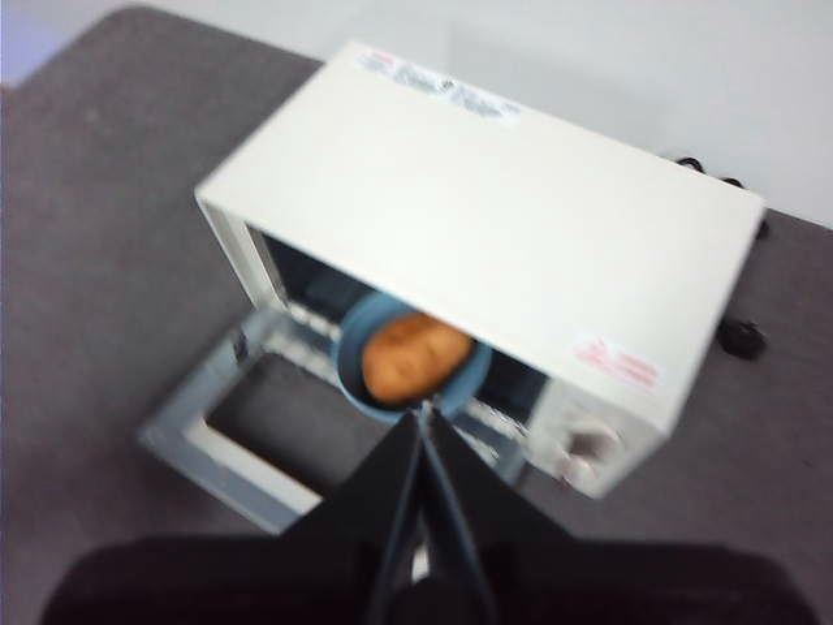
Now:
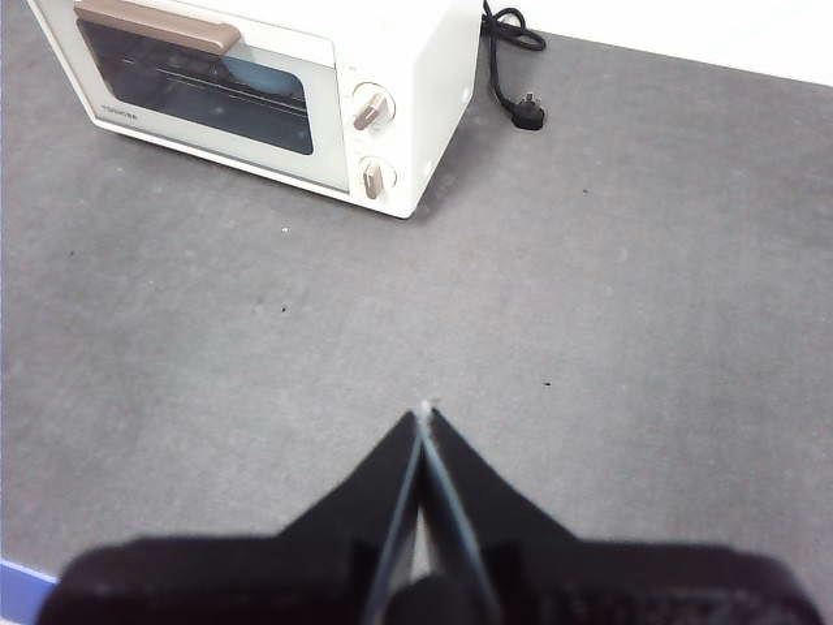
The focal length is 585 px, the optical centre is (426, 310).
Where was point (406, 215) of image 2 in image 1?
[595, 498]
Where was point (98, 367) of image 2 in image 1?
out of view
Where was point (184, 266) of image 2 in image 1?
hidden
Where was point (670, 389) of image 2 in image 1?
out of view
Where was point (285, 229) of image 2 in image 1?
hidden
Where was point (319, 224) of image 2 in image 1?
hidden
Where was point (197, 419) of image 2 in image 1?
out of view
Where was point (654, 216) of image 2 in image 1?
out of view
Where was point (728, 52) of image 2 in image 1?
out of view
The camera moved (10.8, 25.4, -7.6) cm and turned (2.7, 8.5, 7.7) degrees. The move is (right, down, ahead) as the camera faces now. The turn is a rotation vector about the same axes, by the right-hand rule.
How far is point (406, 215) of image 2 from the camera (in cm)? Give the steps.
Match in image 1: (595, 498)
Lens distortion: small
Without the rotation = (595, 498) rotated by (-2.7, -8.5, -7.7) degrees = (531, 504)
Parallax in y = 504 - 215 = 289 px
Pixels from centre = 504 - 310 = 194 px
Depth = (focal length × move down - pixels from centre × move ahead) / parallax = (585 × 25.4 - 194 × (-7.6)) / 289 = (14859 - (-1474.4)) / 289 = 16333.4 / 289 = 56.5 cm
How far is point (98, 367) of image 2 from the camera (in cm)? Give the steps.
Match in image 1: out of view, so can't triangulate
Depth by eye ≈ 49.7 cm
